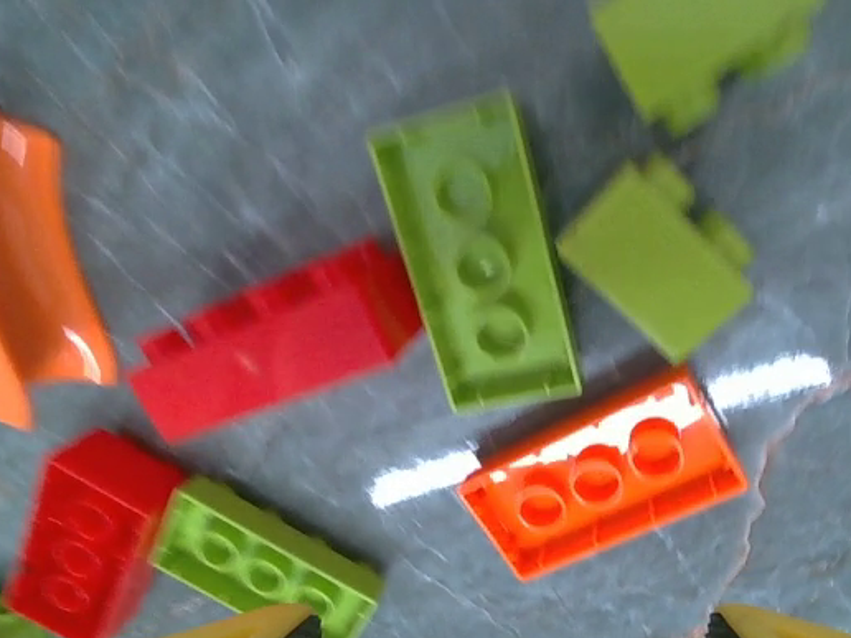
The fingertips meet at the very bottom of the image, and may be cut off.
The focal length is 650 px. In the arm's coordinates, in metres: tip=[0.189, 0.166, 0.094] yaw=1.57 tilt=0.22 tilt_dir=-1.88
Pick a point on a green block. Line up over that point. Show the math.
Green block: at (264, 569)
Going straight down, the gripper lands at: (571, 430)
Gap right in the picture ≈ -0.089 m
Gap up in the picture ≈ -0.053 m
Picture right, in the arm's axes = (cos(yaw), sin(yaw)) = (cos(1.57), sin(1.57)) = (0.001, 1.000)
Picture up, in the arm's axes = (-sin(yaw), cos(yaw)) = (-1.000, 0.001)
Move = gap right × picture right + gap up × picture up = -0.089 × (0.001, 1.000) + (-0.053) × (-1.000, 0.001) = (0.053, -0.089) m
New position = tip + move = (0.189, 0.166) + (0.053, -0.089) = (0.242, 0.077) m
Length of the move = √(0.053² + (-0.089)²) = 0.104 m
Lined up to begin with (within 0.02 m)? 0.104 ≥ 0.02, so no
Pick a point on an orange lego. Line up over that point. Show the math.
Orange lego: at (604, 475)
Going straight down, the gripper lands at: (571, 430)
Gap right in the picture ≈ 0.008 m
Gap up in the picture ≈ -0.012 m
Picture right, in the arm's axes = (cos(yaw), sin(yaw)) = (cos(1.57), sin(1.57)) = (0.001, 1.000)
Picture up, in the arm's axes = (-sin(yaw), cos(yaw)) = (-1.000, 0.001)
Move = gap right × picture right + gap up × picture up = 0.008 × (0.001, 1.000) + (-0.012) × (-1.000, 0.001) = (0.012, 0.008) m
New position = tip + move = (0.189, 0.166) + (0.012, 0.008) = (0.201, 0.174) m
Length of the move = √(0.012² + 0.008²) = 0.014 m
Lined up to begin with (within 0.02 m)? 0.014 < 0.02, so yes
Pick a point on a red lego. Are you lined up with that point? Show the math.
Red lego: at (281, 338)
Going straight down, the gripper lands at: (571, 430)
Gap right in the picture ≈ -0.059 m
Gap up in the picture ≈ 0.027 m
Picture right, in the arm's axes = (cos(yaw), sin(yaw)) = (cos(1.57), sin(1.57)) = (0.001, 1.000)
Picture up, in the arm's axes = (-sin(yaw), cos(yaw)) = (-1.000, 0.001)
Move = gap right × picture right + gap up × picture up = -0.059 × (0.001, 1.000) + 0.027 × (-1.000, 0.001) = (-0.027, -0.059) m
New position = tip + move = (0.189, 0.166) + (-0.027, -0.059) = (0.162, 0.107) m
Length of the move = √((-0.027)² + (-0.059)²) = 0.065 m
Lined up (within 0.02 m)? 0.065 ≥ 0.02, so no
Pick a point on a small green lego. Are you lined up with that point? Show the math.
Small green lego: at (655, 259)
Going straight down, the gripper lands at: (571, 430)
Gap right in the picture ≈ 0.016 m
Gap up in the picture ≈ 0.046 m
Picture right, in the arm's axes = (cos(yaw), sin(yaw)) = (cos(1.57), sin(1.57)) = (0.001, 1.000)
Picture up, in the arm's axes = (-sin(yaw), cos(yaw)) = (-1.000, 0.001)
Move = gap right × picture right + gap up × picture up = 0.016 × (0.001, 1.000) + 0.046 × (-1.000, 0.001) = (-0.046, 0.016) m
New position = tip + move = (0.189, 0.166) + (-0.046, 0.016) = (0.143, 0.182) m
Length of the move = √((-0.046)² + 0.016²) = 0.049 m
Lined up (within 0.02 m)? 0.049 ≥ 0.02, so no
